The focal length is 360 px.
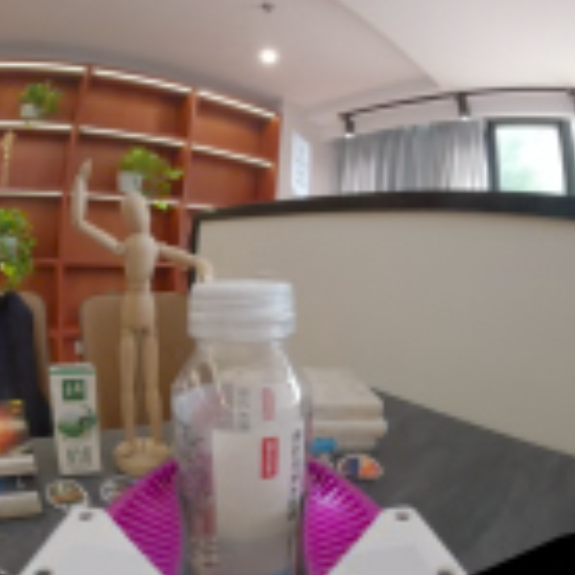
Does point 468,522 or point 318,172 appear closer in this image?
point 468,522

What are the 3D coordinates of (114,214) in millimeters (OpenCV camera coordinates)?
(-1110, -493, 2153)

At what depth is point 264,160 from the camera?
2825 mm

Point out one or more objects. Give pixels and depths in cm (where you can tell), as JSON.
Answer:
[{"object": "cluttered desk", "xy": [481, 472], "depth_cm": 41.9}, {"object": "capped water bottle", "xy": [247, 452]}]

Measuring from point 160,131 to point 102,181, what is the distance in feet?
1.93

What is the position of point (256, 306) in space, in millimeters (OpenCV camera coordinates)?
(-9, 5, 101)

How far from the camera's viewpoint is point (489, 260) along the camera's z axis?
594mm

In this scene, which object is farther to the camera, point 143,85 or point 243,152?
point 243,152

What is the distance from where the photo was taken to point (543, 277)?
20.13 inches

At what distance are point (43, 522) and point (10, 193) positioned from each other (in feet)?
6.99

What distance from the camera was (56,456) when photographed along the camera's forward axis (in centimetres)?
35.9

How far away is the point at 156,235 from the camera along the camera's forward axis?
2.41 meters

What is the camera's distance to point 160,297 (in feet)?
3.40

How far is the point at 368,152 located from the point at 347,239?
2.40 m

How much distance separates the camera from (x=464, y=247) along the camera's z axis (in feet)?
2.07

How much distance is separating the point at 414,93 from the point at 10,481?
2.93 m

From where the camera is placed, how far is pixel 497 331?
579mm

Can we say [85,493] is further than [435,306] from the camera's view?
No
